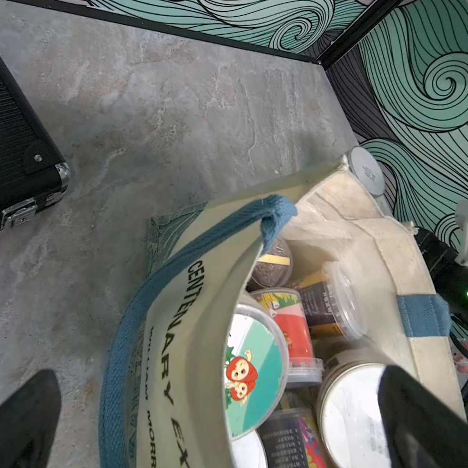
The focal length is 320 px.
The z-distance from the camera to the cartoon-sticker lid @ 254,346 is 20.2 centimetres.
Seen from the wrist camera, the cartoon-sticker lid @ 254,346 is offset from the fingertips by 2.3 centimetres right.
